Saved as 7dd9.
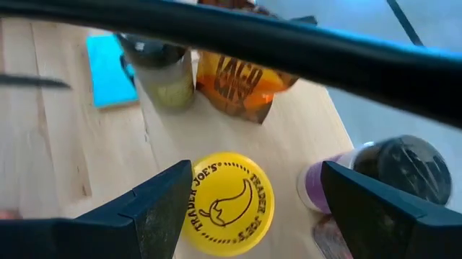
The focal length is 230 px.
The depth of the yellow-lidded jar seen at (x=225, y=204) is 112 mm.
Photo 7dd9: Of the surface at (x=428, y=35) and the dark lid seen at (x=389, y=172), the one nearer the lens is the dark lid seen at (x=389, y=172).
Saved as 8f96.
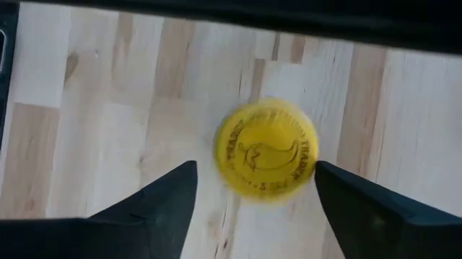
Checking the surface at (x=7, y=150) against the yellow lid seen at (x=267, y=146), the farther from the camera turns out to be the surface at (x=7, y=150).
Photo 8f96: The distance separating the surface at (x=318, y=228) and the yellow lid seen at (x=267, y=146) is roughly 152 mm.
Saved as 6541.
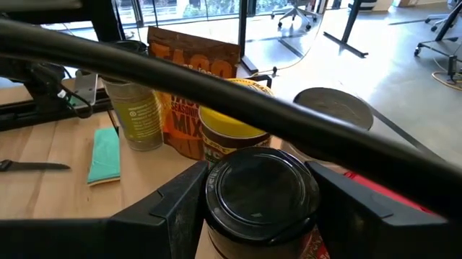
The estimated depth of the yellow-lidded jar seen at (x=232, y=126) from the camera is 131 mm.
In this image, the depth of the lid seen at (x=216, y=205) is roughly 87 mm.
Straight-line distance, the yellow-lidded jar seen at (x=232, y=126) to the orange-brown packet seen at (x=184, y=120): 91 mm.
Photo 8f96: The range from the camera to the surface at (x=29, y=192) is 226 mm.
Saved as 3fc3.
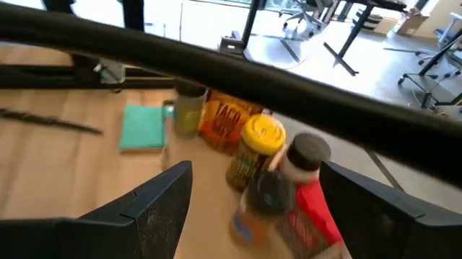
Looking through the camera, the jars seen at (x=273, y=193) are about 212 mm away.
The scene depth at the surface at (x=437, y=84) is 2742 mm.
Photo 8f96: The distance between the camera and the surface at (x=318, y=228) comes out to 214 mm.
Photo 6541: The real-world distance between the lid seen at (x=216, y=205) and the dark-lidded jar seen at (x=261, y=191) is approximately 18 mm.
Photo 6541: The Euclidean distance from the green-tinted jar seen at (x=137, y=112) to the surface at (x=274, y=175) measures 163 mm.
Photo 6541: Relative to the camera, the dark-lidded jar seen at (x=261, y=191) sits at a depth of 91 mm.
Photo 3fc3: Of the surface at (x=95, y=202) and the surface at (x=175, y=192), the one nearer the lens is the surface at (x=175, y=192).
